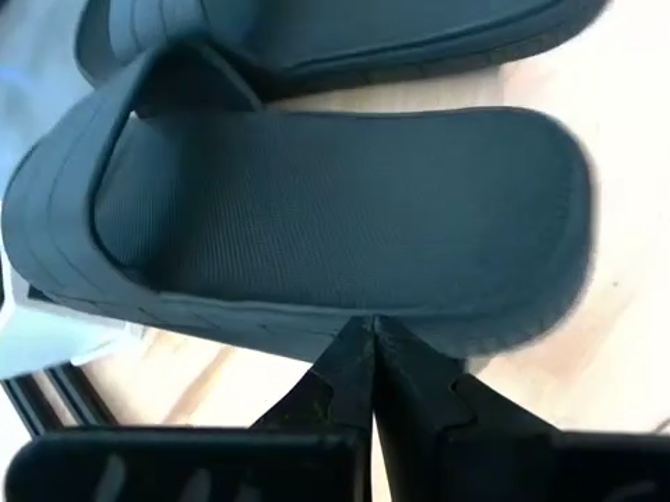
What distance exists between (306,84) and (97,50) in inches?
4.20

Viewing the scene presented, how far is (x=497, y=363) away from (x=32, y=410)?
1.410 ft

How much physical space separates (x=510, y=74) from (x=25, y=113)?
2.25 metres

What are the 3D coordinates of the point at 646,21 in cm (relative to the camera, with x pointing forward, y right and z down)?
(28.8, 19.3, -14.3)

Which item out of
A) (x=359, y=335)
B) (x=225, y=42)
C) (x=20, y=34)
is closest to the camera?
(x=359, y=335)

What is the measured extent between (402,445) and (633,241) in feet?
0.86

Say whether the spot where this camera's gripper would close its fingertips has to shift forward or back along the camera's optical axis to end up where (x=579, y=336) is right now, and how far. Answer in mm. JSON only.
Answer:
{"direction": "forward", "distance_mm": 164}

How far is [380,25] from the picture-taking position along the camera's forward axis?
16.4 cm

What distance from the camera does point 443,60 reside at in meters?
0.16

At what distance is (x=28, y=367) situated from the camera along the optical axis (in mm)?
344

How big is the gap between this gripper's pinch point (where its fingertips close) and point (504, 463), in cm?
7.0

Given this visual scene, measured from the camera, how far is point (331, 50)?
0.554 feet

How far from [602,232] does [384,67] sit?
19.0 cm

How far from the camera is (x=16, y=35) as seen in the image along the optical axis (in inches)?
81.05

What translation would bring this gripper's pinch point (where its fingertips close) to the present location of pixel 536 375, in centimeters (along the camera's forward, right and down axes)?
(17.0, 11.8, 5.6)

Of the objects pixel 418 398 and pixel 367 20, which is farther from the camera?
pixel 367 20

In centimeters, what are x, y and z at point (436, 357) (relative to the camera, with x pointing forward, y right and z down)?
(7.9, 1.7, 1.9)

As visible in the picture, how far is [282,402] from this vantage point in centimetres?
6.3

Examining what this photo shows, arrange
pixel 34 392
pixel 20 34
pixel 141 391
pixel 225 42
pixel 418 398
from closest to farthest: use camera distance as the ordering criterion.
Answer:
pixel 418 398 → pixel 225 42 → pixel 141 391 → pixel 34 392 → pixel 20 34

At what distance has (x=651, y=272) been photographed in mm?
266

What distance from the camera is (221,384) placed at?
365 millimetres

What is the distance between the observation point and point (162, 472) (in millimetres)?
35

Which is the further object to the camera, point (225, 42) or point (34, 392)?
point (34, 392)

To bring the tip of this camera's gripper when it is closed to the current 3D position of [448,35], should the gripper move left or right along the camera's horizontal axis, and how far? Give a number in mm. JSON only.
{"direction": "right", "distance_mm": 33}

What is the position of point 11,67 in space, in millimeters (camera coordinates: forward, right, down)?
(2033, -1509, -858)

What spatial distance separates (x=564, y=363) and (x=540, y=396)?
0.081ft

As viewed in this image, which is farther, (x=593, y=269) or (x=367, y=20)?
(x=593, y=269)
